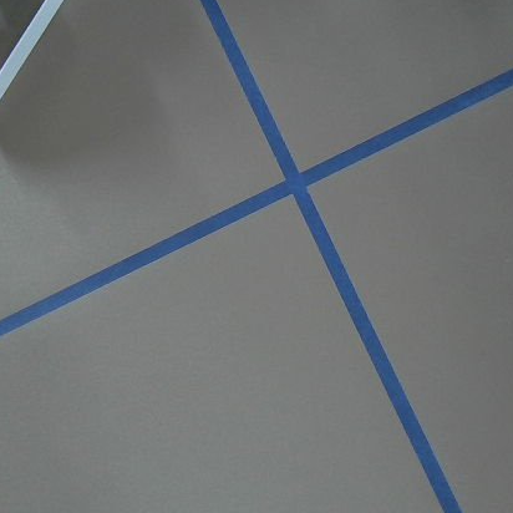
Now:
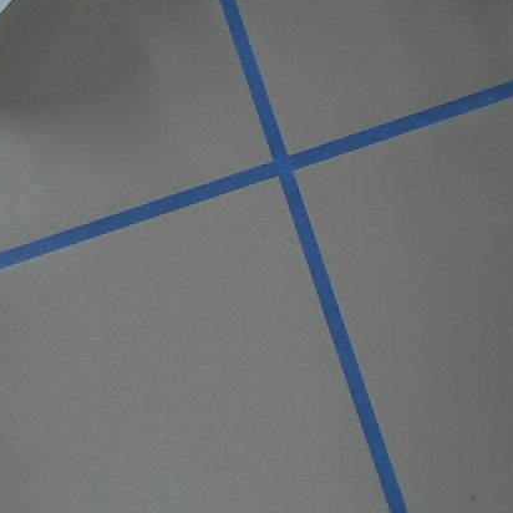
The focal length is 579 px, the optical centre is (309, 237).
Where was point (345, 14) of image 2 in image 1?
[338, 28]
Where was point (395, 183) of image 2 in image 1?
[407, 186]
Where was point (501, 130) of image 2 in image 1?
[505, 119]
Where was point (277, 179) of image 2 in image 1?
[291, 197]
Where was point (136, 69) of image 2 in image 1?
[146, 109]
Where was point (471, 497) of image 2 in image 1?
out of view
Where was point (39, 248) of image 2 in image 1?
[77, 290]
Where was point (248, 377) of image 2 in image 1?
[288, 391]
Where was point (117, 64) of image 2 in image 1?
[128, 107]
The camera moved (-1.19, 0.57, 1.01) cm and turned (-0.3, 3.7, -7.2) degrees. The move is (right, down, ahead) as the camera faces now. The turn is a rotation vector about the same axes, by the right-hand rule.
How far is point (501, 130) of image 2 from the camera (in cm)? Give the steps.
Match in image 1: (505, 119)
Lens distortion: small
Without the rotation = (505, 119) rotated by (0.3, -3.7, 7.2) degrees = (477, 141)
Parallax in x = 477 − 501 = -24 px
Pixels from centre = 477 − 309 = 168 px
Depth = (focal length × move right − pixels from centre × move ahead) ÷ parallax = (579 × (-1.19) − 168 × 1.01) ÷ (-24) = (-689.01 − 169.68) ÷ (-24) = -858.69 ÷ (-24) = 35.8 cm
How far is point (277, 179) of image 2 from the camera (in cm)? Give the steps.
Match in image 1: (291, 197)
Lens distortion: small
Without the rotation = (291, 197) rotated by (0.3, -3.7, 7.2) degrees = (259, 189)
Parallax in x = 259 − 277 = -18 px
Pixels from centre = 259 − 309 = -50 px
Depth = (focal length × move right − pixels from centre × move ahead) ÷ parallax = (579 × (-1.19) − (-50) × 1.01) ÷ (-18) = (-689.01 − (-50.5)) ÷ (-18) = -638.51 ÷ (-18) = 35.5 cm
